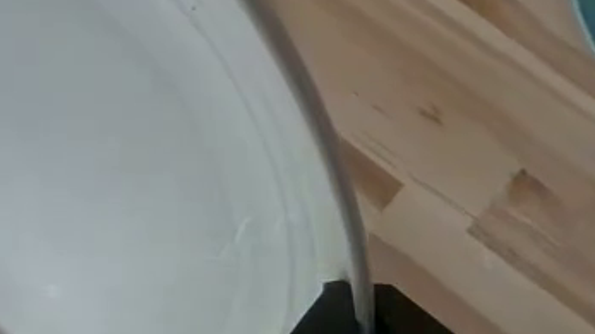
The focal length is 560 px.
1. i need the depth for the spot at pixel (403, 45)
27.5 centimeters.
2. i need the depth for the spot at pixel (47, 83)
13.3 centimeters.
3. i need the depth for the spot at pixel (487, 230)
28.2 centimeters.
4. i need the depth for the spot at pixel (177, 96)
11.8 centimeters.
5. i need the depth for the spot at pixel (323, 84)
29.7 centimeters.
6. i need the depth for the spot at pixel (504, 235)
27.9 centimeters.
